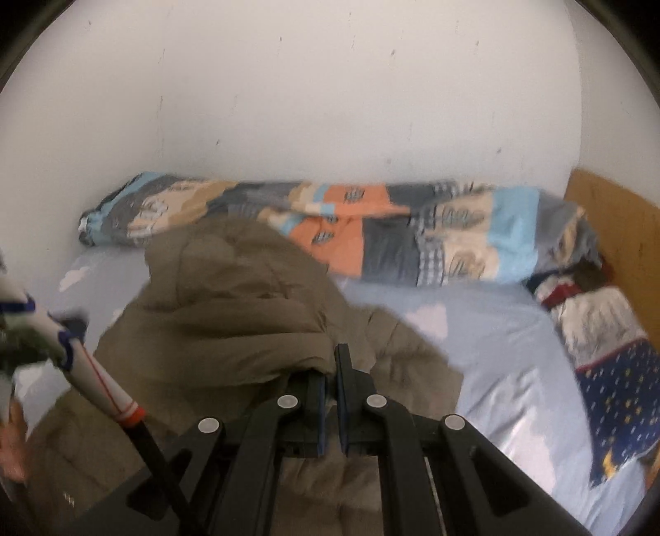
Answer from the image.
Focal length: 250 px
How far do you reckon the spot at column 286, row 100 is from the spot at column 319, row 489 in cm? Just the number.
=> 107.3
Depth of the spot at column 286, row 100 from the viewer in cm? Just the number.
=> 76.7
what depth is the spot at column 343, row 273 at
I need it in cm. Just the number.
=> 51.7
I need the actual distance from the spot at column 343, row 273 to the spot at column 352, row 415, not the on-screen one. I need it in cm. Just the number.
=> 44.9
